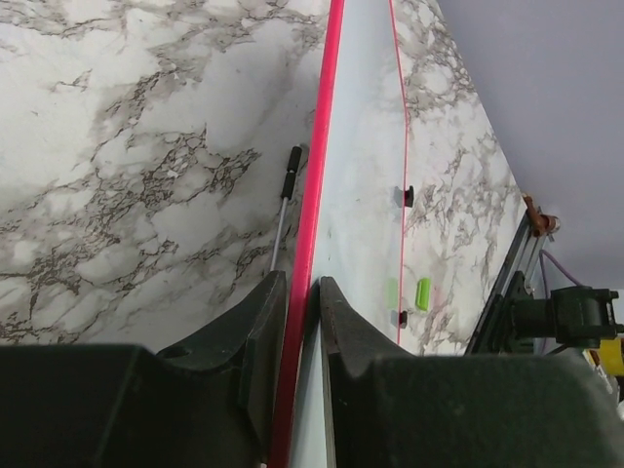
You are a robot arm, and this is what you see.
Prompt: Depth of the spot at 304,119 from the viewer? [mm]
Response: Approximately 409 mm.

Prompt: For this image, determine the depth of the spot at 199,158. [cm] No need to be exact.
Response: Approximately 32 cm.

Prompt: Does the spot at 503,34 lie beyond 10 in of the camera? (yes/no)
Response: Yes.

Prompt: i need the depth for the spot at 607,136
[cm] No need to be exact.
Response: Approximately 68 cm.

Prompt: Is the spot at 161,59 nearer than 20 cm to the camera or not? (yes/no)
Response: No.

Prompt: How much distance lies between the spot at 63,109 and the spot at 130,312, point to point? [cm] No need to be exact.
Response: Approximately 15 cm.

